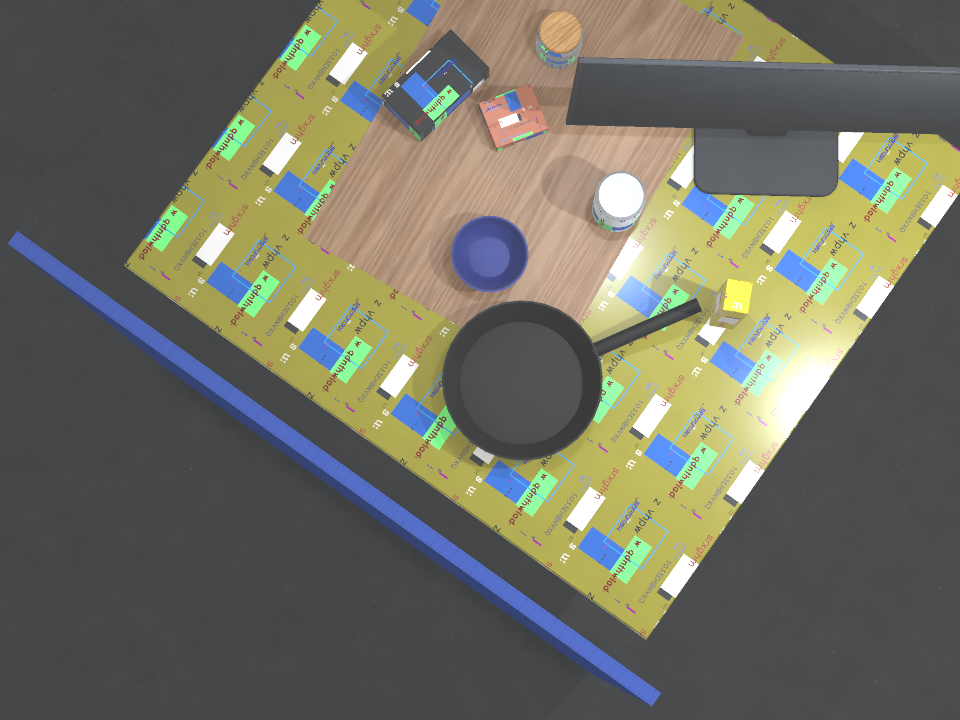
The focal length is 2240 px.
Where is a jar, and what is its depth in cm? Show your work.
Position in the image: (559, 39)
Opposite edges: (559, 11), (559, 67)
Size in pixels = 67 - 11 = 56 px
Actual size: about 8.8 cm
Depth = focal length * actual size / size in pixels = 2240 * 8.8 / 56 = 352.0 cm
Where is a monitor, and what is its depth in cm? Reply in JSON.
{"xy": [765, 113], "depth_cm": 322.2}
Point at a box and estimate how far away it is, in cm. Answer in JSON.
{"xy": [731, 304], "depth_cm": 321.9}
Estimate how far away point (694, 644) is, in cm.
422.7
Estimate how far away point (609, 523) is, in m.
3.37
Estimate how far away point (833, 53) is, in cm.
435.2
